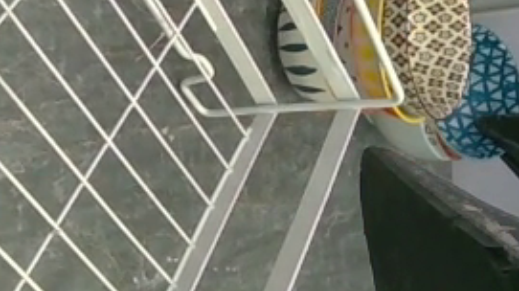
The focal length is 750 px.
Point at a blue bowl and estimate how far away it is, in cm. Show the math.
Location: (495, 83)
Edges: (465, 156), (505, 46)
Span in pixels = sqrt((505 - 465)**2 + (156 - 46)**2) = 117 px
Real span ~ 10.1 cm
Distance from the camera = focal length * real span / span in pixels = 750 * 10.1 / 117 = 64.7 cm
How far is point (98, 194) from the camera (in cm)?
41.7
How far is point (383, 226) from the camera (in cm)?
13.1
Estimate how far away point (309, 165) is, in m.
0.59
